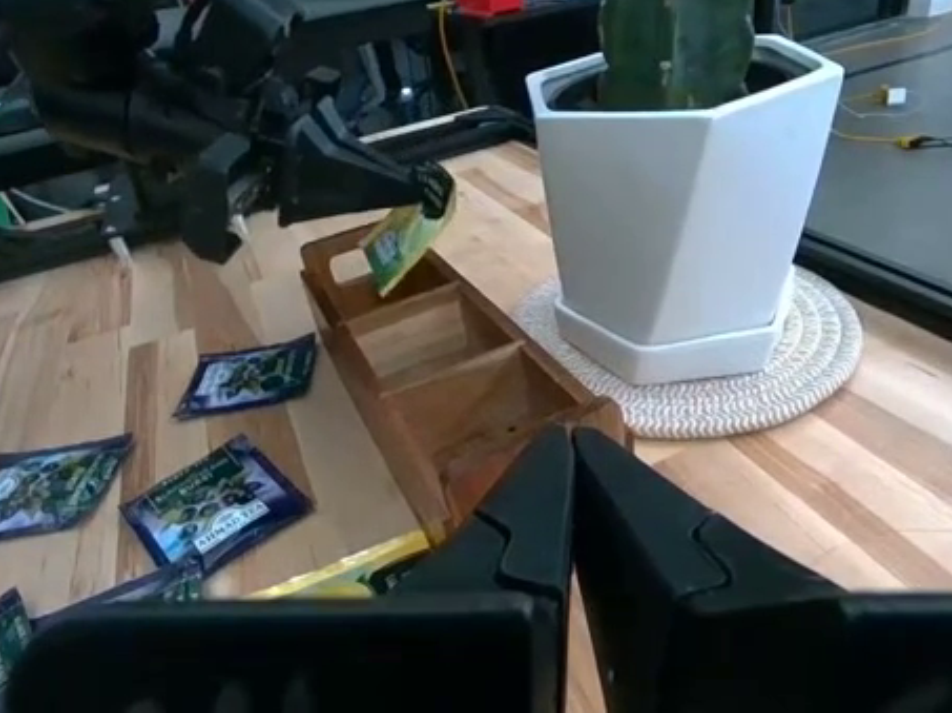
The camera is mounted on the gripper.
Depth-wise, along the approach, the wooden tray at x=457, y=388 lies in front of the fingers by 18 cm.
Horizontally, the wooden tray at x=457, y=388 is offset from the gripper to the left.
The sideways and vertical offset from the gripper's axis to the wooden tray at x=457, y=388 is 4 cm left and 7 cm down.
